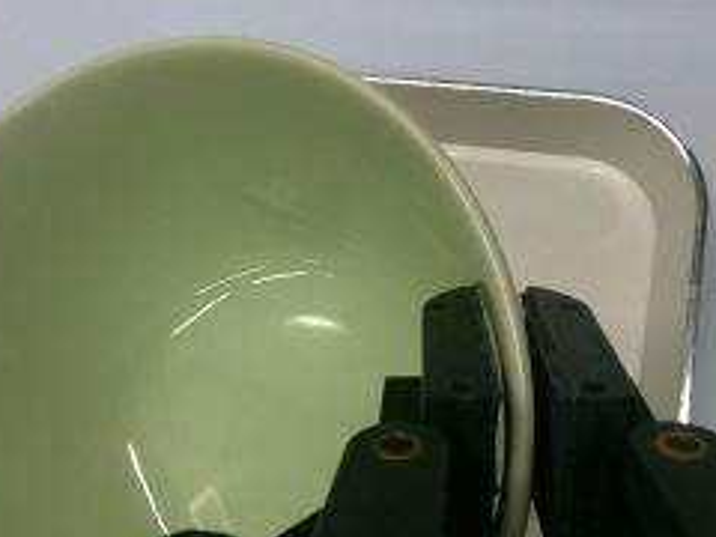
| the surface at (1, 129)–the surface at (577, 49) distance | 0.146 m |
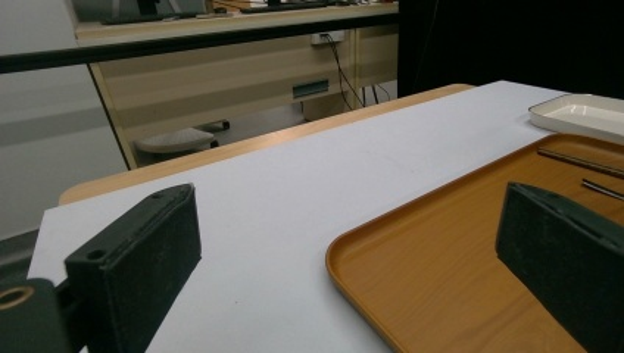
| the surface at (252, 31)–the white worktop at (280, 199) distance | 0.893 m |
